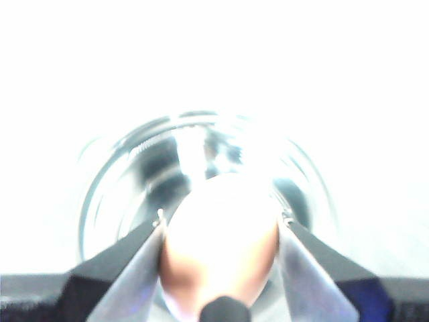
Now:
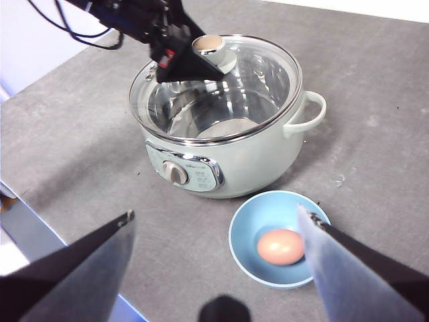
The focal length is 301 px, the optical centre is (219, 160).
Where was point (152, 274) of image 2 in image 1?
out of view
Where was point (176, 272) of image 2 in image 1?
out of view
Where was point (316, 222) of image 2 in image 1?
on the gripper
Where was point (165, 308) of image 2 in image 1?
out of view
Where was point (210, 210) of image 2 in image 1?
out of view
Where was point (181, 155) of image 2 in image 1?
out of view
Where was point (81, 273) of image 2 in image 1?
on the gripper
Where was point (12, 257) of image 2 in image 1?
out of view
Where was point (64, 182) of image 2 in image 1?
out of view
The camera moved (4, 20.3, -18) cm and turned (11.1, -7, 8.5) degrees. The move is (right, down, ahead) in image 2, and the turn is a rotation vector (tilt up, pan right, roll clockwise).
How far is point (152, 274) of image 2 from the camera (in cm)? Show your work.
In image 1: out of view, so can't triangulate
Depth by eye ≈ 40.4 cm
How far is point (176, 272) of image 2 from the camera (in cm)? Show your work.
In image 1: out of view, so can't triangulate
Depth by eye ≈ 40.2 cm
